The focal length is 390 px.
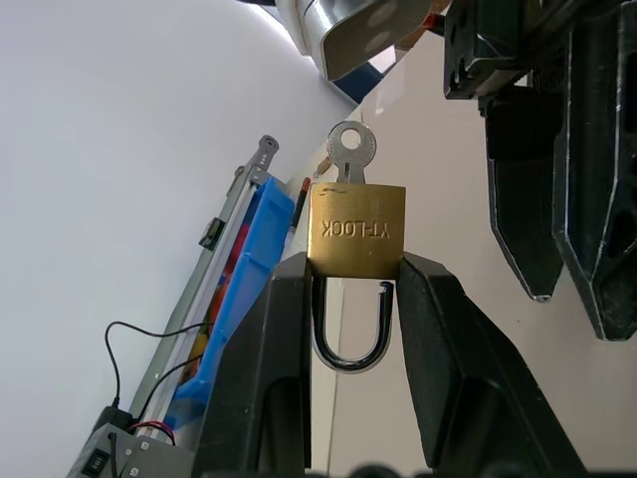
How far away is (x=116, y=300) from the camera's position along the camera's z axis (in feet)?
2.087

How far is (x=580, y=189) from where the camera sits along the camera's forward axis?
77 mm

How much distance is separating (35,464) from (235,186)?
50.4 cm

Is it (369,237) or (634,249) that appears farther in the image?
(369,237)

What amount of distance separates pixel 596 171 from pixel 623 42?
0.023m

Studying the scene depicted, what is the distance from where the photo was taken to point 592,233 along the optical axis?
0.245 feet

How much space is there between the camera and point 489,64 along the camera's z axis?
9.6 centimetres

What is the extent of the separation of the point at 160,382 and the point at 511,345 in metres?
0.453

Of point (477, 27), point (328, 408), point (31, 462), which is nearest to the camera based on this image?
point (477, 27)

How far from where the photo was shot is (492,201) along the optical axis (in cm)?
12.9

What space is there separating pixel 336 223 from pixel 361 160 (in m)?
0.023

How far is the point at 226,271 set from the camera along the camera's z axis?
586mm

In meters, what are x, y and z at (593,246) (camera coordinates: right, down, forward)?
(0.053, 0.001, 0.074)

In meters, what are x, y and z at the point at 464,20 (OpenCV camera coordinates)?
(0.037, -0.056, 0.097)

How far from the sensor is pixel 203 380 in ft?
1.336

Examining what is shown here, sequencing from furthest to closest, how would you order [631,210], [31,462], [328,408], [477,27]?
[31,462]
[328,408]
[477,27]
[631,210]

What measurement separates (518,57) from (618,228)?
0.162 feet

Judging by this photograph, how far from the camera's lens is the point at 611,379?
0.149 metres

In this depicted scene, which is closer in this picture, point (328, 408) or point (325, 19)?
point (325, 19)

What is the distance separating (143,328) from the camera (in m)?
0.635

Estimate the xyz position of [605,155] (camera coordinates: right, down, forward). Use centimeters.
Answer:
(5.3, -1.6, 7.2)

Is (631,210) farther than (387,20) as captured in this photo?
No

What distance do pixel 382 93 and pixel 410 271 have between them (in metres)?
0.556
